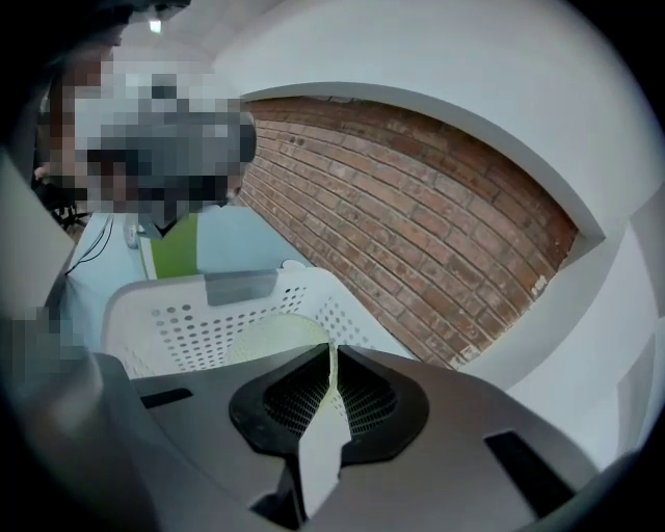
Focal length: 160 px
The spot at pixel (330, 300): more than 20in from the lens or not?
No

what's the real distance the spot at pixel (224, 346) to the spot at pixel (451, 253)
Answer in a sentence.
It comes to 22.3in.

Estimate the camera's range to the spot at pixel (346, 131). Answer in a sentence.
The spot at pixel (346, 131) sits about 19.3in away.

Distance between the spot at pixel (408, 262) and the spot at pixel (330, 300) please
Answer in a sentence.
I get 13.6in.

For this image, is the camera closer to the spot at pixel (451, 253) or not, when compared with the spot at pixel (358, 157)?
Yes

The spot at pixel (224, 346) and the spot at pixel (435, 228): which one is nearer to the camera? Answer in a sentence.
The spot at pixel (224, 346) is in front.

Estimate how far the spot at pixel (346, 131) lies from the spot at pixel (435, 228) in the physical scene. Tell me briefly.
Approximately 19.2in.

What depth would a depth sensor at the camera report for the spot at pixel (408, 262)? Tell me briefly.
Approximately 18.5in.

